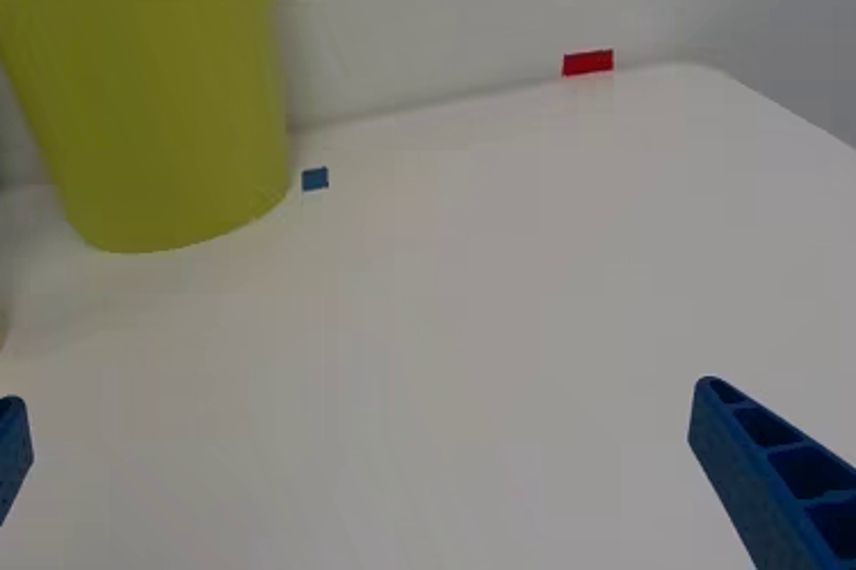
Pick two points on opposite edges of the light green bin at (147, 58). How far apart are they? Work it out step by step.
Real span ≈ 16.4 cm
Edge pixels: (15, 88), (273, 40)
Span in the image = √((273 - 15)² + (88 - 40)²) = 262 px
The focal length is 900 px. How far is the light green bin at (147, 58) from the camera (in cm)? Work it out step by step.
Depth = focal length · real span / span in the image = 900 · 16.4 / 262 = 56.3 cm
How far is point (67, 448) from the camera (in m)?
0.403
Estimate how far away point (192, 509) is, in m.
0.354
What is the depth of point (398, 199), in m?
0.592
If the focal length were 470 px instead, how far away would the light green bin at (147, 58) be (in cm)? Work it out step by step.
Depth = focal length · real span / span in the image = 470 · 16.4 / 262 = 29.4 cm
